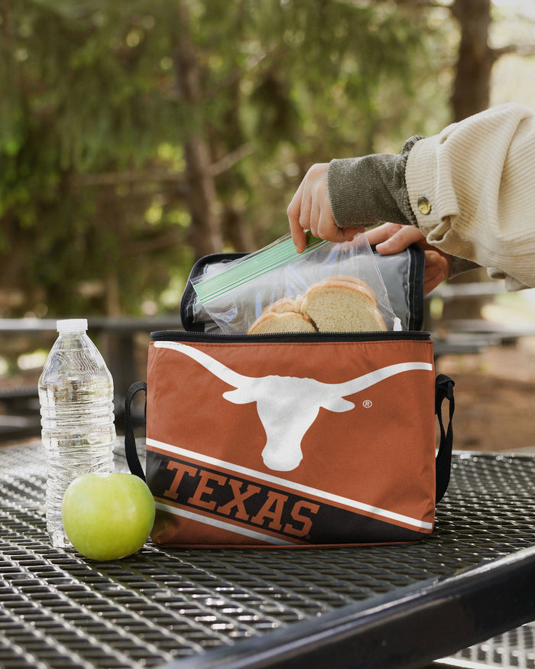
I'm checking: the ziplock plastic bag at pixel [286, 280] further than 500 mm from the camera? Yes
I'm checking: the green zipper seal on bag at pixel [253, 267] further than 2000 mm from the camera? No
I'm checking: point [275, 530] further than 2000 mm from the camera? No
